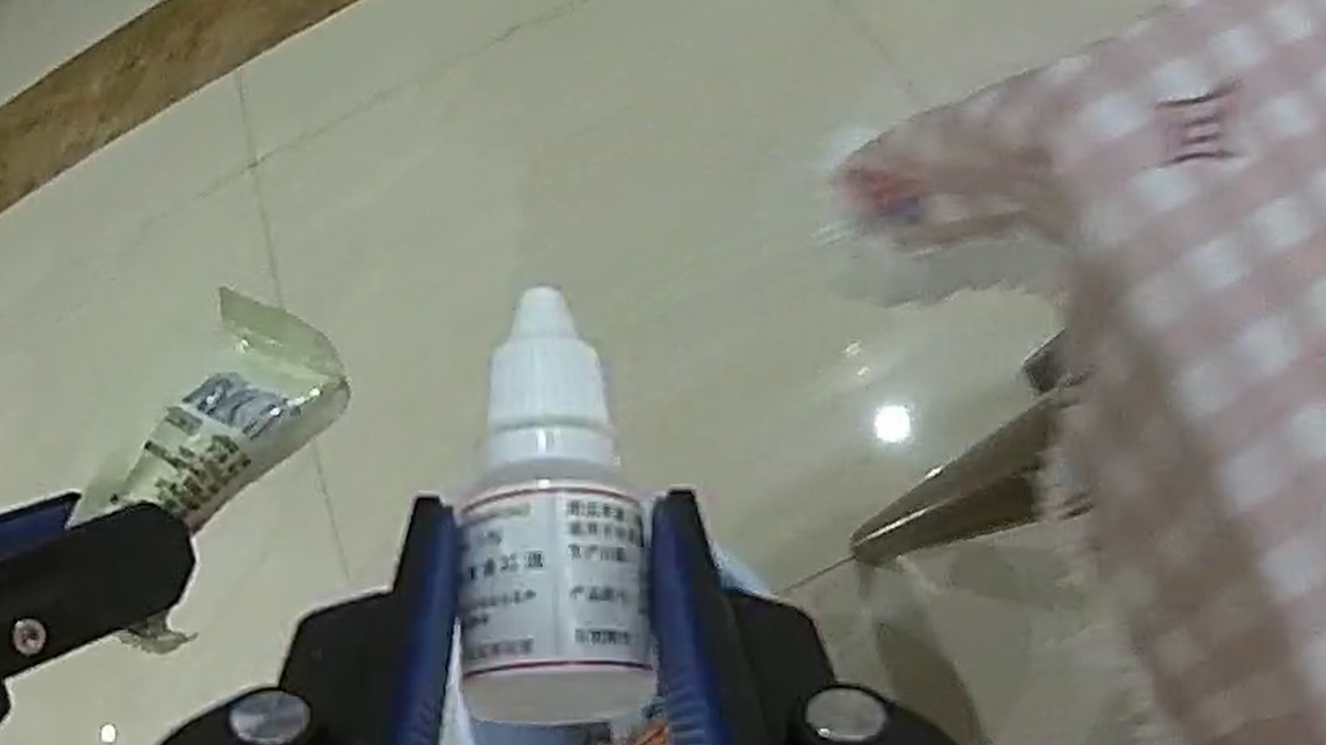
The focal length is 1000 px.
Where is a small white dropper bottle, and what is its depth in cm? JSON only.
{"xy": [557, 629], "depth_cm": 11.1}
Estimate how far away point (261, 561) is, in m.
1.058
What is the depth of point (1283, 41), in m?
0.219
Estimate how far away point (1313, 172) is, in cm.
20.3
